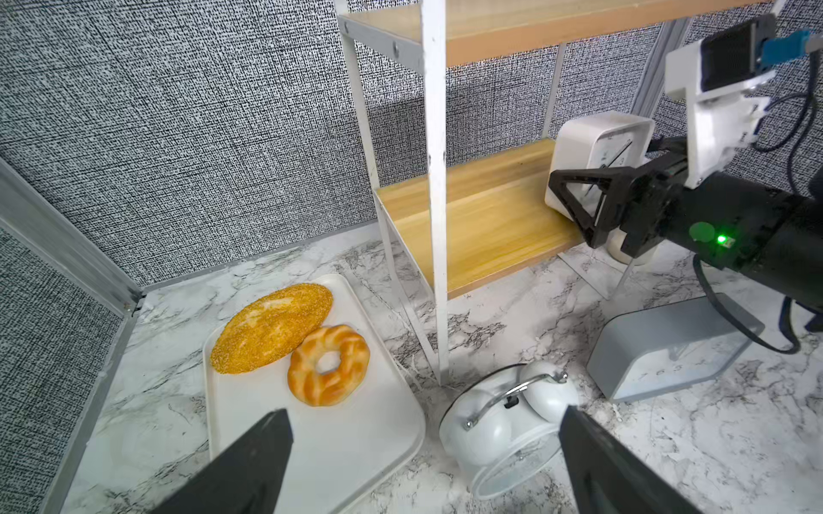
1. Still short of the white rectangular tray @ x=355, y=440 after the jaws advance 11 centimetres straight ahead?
yes
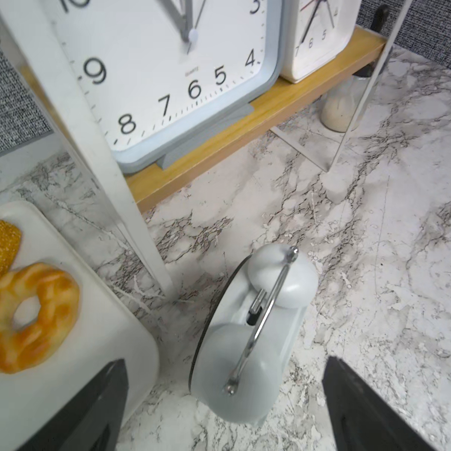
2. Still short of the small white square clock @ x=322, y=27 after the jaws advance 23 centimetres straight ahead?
no
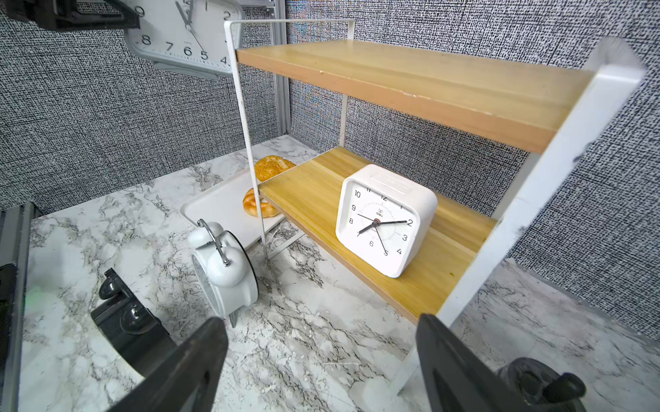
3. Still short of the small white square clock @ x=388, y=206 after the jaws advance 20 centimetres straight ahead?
no
